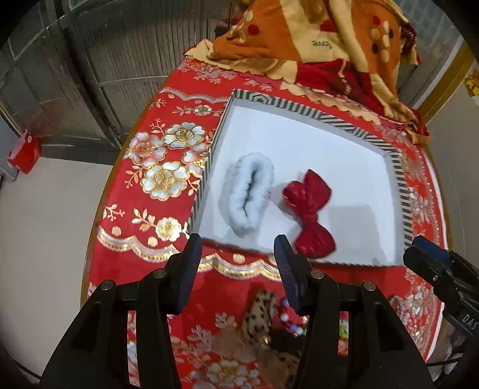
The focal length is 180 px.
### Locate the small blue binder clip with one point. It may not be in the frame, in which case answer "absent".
absent

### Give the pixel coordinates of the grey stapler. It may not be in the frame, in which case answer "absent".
absent

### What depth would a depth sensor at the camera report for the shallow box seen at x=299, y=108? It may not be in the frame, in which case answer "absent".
26.2 cm

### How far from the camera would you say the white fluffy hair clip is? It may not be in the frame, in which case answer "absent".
18.2 cm

